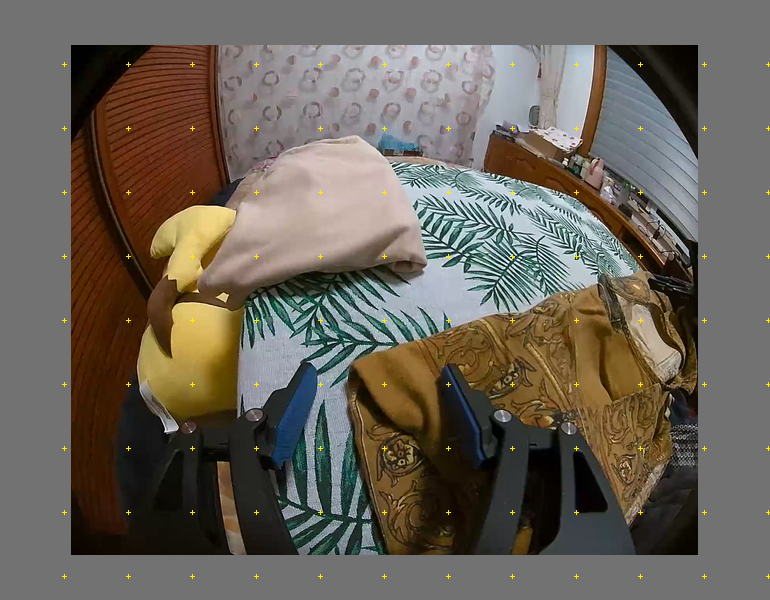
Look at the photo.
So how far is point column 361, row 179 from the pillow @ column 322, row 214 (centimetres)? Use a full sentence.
As the crow flies, point column 361, row 179 to the pillow @ column 322, row 214 is 6.1 centimeters.

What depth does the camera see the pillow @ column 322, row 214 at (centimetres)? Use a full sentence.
Along the camera's viewing axis, the pillow @ column 322, row 214 is 16.4 centimeters out.

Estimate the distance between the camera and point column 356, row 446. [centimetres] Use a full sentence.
In camera coordinates, point column 356, row 446 has a depth of 9.3 centimeters.

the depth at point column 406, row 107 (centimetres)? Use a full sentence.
Point column 406, row 107 appears at a camera distance of 143.9 centimeters.

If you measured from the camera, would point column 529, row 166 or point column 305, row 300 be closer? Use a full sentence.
Looking at point column 529, row 166 and point column 305, row 300, the camera sits closer to point column 305, row 300.

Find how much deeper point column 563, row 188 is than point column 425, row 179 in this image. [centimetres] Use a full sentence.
The range offset of point column 563, row 188 beyond point column 425, row 179 is 81.9 centimeters.

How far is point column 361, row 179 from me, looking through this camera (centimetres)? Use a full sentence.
The distance between the lens and point column 361, row 179 is 19.4 centimeters.

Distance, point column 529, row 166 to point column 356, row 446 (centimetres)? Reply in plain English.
Straight-line distance, point column 529, row 166 to point column 356, row 446: 206.5 centimeters.

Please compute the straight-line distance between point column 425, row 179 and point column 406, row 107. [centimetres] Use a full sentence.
Point column 425, row 179 and point column 406, row 107 sit about 185.9 centimeters from each other.

